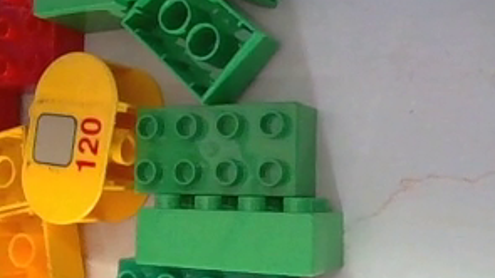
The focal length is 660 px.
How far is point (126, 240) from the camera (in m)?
0.263
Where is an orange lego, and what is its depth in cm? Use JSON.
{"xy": [37, 253], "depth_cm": 25.5}
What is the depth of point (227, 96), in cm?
23.4
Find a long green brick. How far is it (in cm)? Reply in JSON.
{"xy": [230, 235], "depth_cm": 20.9}
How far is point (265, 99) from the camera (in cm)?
24.1
